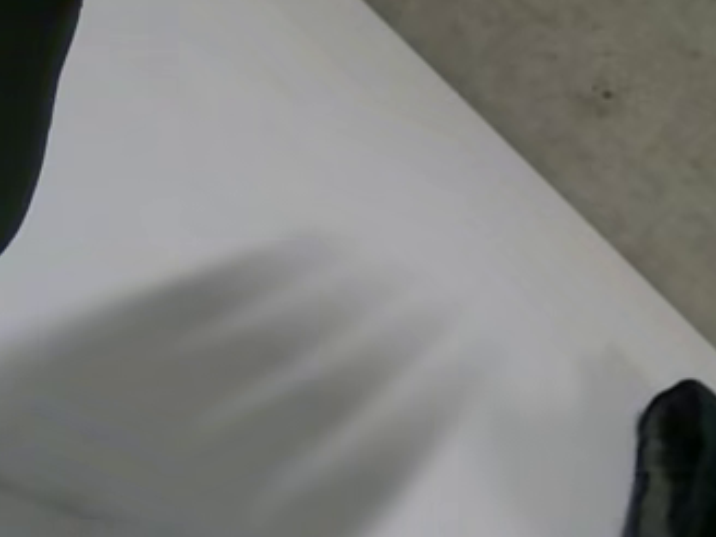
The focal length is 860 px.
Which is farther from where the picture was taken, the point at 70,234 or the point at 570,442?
the point at 570,442

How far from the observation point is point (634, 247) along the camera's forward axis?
0.622 meters

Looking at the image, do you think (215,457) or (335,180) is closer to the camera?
(215,457)

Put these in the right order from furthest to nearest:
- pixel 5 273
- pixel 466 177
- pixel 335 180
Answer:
pixel 466 177 > pixel 335 180 > pixel 5 273

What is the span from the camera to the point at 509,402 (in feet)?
1.120

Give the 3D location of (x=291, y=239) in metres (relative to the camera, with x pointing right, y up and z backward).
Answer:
(-0.024, 0.011, -0.324)

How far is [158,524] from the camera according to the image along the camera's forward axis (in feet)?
0.660

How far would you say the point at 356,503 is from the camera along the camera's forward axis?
0.246 m

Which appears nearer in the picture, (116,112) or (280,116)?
(116,112)

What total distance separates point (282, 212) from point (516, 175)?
291 millimetres

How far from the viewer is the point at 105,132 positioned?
297 millimetres

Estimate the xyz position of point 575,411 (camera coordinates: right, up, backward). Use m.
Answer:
(0.095, -0.062, -0.373)

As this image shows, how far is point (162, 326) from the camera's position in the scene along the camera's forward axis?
0.247 meters

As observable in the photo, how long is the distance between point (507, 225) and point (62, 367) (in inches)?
12.80

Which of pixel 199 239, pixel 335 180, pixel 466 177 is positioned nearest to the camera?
pixel 199 239

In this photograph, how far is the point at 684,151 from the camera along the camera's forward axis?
59.1 centimetres

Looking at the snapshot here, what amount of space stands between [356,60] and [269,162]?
20.4cm

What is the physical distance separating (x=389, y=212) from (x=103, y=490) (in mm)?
224

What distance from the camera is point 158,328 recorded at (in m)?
0.245

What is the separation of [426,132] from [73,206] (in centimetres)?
30.0

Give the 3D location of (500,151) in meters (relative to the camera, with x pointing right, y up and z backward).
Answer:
(0.103, 0.084, -0.610)

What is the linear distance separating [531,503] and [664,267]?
1.197ft

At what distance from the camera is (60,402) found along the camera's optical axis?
20.8cm
